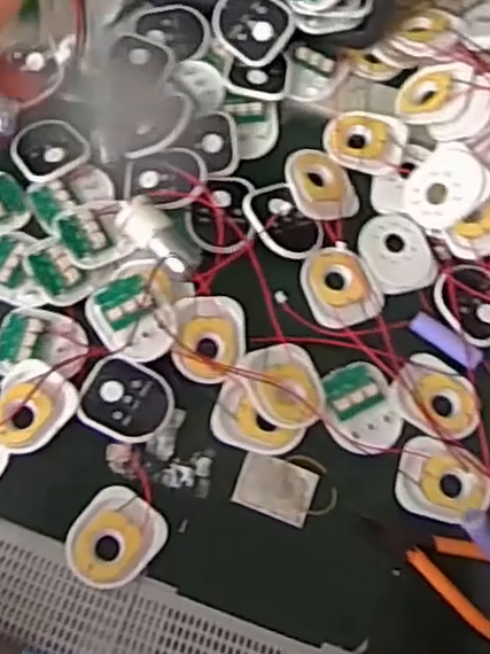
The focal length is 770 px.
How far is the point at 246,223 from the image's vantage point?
1.773 feet

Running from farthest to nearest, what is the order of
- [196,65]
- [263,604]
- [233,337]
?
[196,65], [233,337], [263,604]

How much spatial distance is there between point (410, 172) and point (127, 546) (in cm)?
32.6

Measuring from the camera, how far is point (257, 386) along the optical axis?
496mm

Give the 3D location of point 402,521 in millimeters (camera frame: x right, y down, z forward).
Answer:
(97, 120, 481)

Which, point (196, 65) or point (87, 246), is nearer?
point (87, 246)

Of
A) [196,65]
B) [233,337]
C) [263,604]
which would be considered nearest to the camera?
[263,604]

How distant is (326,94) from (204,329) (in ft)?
0.70

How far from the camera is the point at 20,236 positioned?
527 mm

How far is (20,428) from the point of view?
48.3 centimetres

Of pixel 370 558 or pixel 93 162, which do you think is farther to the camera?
pixel 93 162

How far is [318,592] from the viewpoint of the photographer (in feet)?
1.53

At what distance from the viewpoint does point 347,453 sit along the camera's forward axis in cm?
49.4

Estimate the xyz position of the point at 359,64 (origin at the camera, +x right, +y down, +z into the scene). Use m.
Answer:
(0.089, -0.203, 0.606)

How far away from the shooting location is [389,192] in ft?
1.86

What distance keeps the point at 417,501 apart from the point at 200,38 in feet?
1.22

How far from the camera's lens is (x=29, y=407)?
48.3 cm

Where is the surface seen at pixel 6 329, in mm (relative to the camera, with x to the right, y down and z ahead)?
(-159, 2, 506)

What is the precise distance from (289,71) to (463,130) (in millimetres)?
136

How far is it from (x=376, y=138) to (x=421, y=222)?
73mm

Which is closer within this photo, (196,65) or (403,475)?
(403,475)

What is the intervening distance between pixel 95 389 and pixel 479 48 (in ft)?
1.21

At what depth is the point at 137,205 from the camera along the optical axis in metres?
0.51
